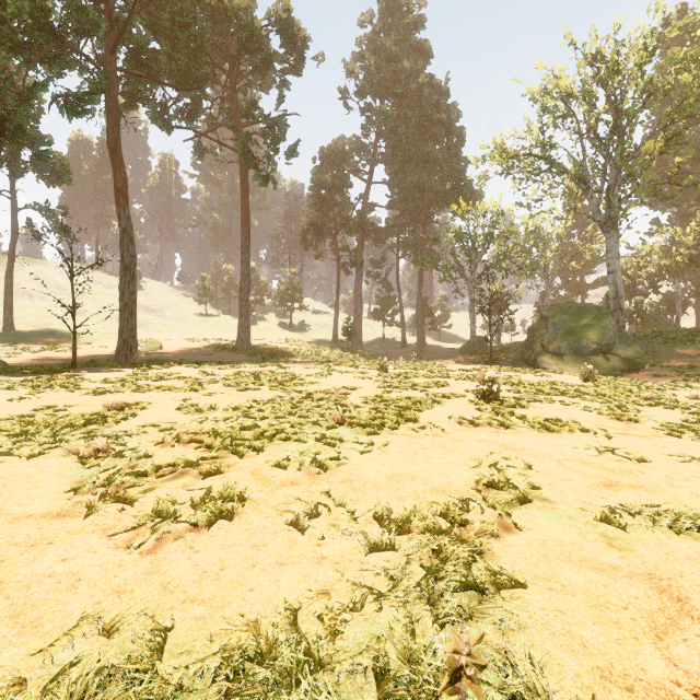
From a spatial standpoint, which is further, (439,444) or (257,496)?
(439,444)

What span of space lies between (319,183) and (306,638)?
4545cm

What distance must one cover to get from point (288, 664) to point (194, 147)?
118 ft

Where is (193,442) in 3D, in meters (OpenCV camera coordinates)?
(-2.26, 1.33, 5.04)

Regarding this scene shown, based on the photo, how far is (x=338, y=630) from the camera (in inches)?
73.7

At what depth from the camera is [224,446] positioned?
16.1 feet

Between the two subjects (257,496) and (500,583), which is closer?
(500,583)

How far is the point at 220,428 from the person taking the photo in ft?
19.0

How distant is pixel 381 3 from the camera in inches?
1572

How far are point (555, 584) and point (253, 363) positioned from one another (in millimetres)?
18136

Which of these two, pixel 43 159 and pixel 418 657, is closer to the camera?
pixel 418 657

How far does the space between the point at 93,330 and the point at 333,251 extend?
91.1ft

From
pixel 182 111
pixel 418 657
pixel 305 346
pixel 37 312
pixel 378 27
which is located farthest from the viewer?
pixel 378 27

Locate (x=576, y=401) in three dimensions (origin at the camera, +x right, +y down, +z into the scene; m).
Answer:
(6.10, 1.40, 9.41)

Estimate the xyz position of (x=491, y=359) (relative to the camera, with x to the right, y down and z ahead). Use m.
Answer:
(11.07, 0.73, 27.36)

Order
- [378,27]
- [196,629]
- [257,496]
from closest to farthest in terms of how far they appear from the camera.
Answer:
[196,629] < [257,496] < [378,27]

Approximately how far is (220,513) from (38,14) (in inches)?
1008

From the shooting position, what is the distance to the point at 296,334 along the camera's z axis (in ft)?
154

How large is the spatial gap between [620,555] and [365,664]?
2179mm

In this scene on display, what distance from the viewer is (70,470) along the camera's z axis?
3.97 metres

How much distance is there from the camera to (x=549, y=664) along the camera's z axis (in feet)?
5.58

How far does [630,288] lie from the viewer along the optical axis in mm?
42719

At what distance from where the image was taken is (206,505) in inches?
121
